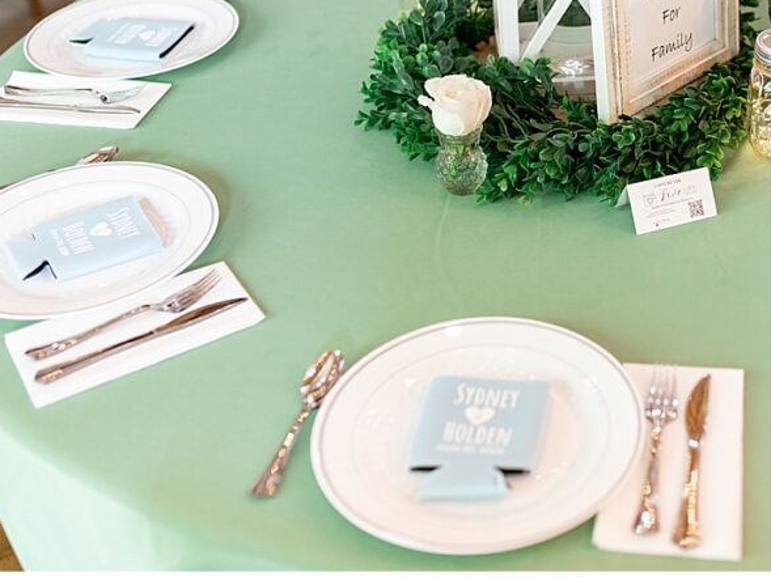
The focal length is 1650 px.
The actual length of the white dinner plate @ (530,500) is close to 0.26 m.
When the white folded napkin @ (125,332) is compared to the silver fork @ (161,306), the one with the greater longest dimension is the white folded napkin.
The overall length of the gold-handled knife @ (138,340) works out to 0.19 m.
